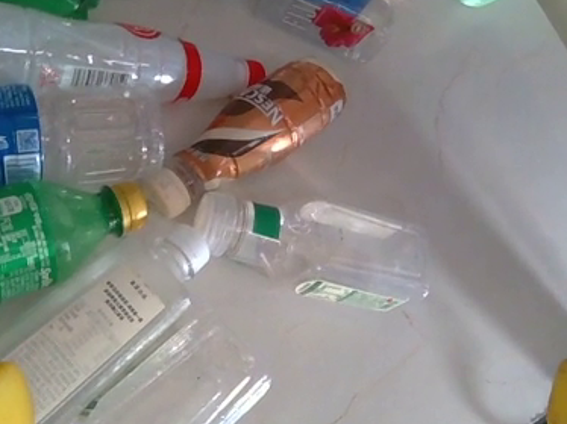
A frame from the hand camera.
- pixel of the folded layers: not in the image
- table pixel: (523, 187)
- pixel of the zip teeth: zip teeth not visible
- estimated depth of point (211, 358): 33.3 centimeters
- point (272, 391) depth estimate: 39.5 centimeters
